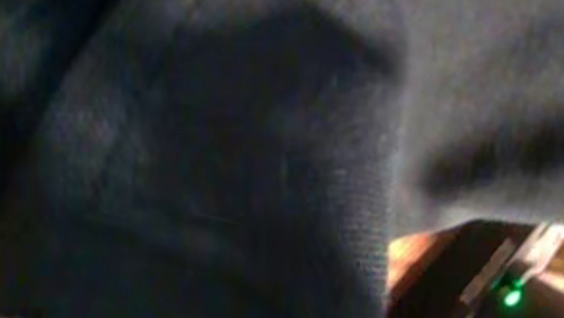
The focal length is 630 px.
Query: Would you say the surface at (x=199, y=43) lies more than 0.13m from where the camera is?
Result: No
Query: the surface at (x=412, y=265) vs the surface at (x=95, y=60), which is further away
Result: From the camera's viewpoint, the farther of the surface at (x=412, y=265) and the surface at (x=95, y=60) is the surface at (x=412, y=265).
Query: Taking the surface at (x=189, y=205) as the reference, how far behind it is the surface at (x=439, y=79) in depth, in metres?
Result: The difference in camera distance, the surface at (x=439, y=79) minus the surface at (x=189, y=205), is 0.052m.
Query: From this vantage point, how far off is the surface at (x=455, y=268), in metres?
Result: Seen from the camera, the surface at (x=455, y=268) lies at a depth of 0.288m.
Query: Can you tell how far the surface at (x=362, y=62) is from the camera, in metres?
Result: The estimated depth of the surface at (x=362, y=62) from the camera is 0.098m.
